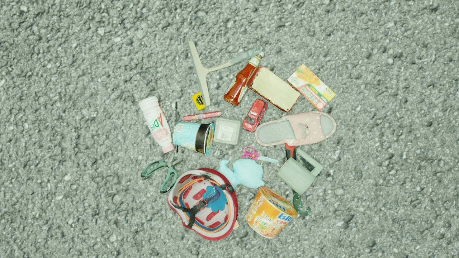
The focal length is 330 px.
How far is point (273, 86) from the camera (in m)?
1.043
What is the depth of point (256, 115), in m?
1.098
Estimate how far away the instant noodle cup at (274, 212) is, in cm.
108.7
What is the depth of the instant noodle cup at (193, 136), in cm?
111.9
